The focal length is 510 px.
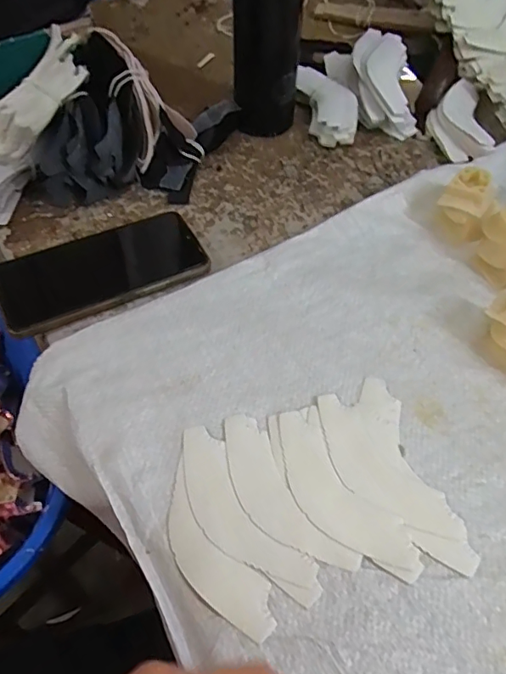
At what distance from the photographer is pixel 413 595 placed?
28.7cm

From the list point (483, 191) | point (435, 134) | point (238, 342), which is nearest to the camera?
point (238, 342)

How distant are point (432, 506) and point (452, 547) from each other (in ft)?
0.082

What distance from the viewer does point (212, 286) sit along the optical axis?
0.413 m

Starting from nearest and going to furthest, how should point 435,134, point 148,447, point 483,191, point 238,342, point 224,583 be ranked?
point 224,583, point 148,447, point 238,342, point 483,191, point 435,134

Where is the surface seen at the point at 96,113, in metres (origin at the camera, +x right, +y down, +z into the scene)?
(-0.142, -0.203, 0.465)

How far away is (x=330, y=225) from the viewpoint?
0.454 metres

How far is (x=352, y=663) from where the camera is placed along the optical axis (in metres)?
0.268

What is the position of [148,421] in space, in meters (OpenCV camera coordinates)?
(-0.069, 0.056, 0.342)

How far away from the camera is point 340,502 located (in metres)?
0.313

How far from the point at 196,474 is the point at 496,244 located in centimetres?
29.7

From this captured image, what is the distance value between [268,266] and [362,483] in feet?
0.631

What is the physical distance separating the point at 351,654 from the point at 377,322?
0.734 ft

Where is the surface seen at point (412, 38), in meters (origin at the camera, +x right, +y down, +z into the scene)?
(0.204, -0.382, 0.654)

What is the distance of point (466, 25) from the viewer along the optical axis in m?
0.574

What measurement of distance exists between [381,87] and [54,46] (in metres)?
0.323

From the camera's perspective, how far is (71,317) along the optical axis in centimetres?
38.5

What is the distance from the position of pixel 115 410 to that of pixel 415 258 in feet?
0.908

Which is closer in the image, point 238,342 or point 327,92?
point 238,342

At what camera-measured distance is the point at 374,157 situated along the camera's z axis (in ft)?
1.728

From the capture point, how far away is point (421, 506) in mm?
315

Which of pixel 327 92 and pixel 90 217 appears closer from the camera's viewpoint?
pixel 90 217

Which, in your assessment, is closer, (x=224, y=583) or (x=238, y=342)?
(x=224, y=583)
